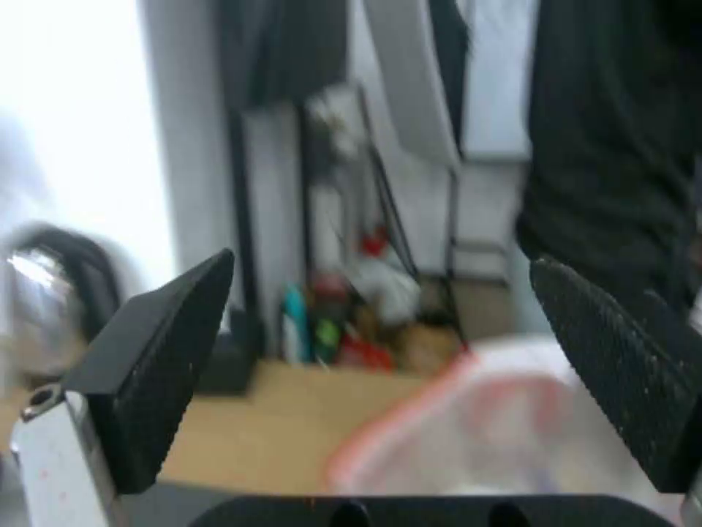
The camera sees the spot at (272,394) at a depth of 71.3 cm.
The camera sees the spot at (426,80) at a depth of 138.5 cm.
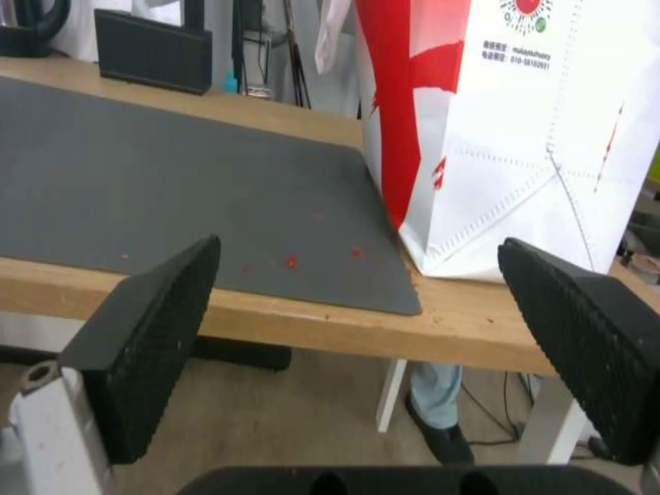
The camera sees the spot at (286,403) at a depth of 124.3 cm.
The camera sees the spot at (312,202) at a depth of 39.9 cm.
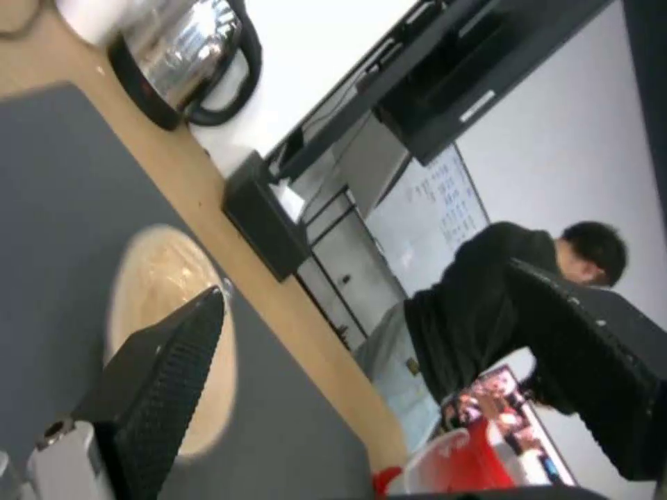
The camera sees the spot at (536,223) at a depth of 289.0 cm.
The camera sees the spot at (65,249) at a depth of 34.0 cm.
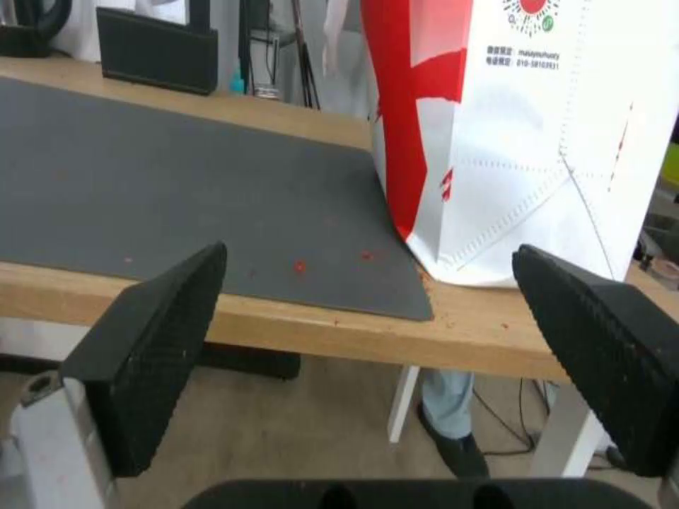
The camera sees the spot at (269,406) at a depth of 124.1 cm.
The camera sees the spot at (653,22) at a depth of 26.6 cm.
